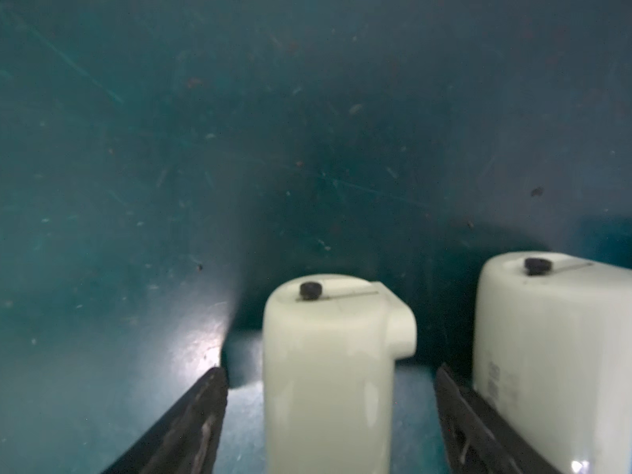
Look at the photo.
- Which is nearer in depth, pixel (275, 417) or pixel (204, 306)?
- Pixel (275, 417).
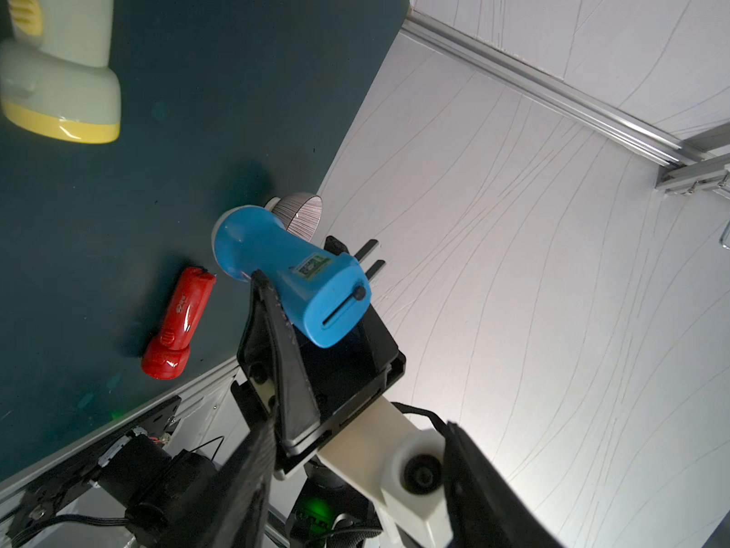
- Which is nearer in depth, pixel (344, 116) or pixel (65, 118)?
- Pixel (65, 118).
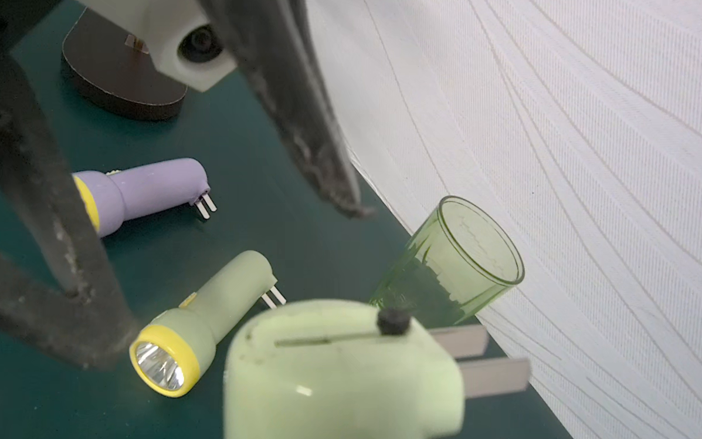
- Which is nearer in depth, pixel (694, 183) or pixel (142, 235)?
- Pixel (142, 235).
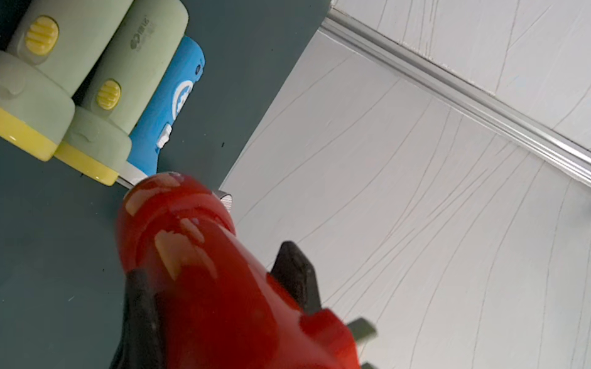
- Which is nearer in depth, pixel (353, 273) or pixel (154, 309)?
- Pixel (154, 309).
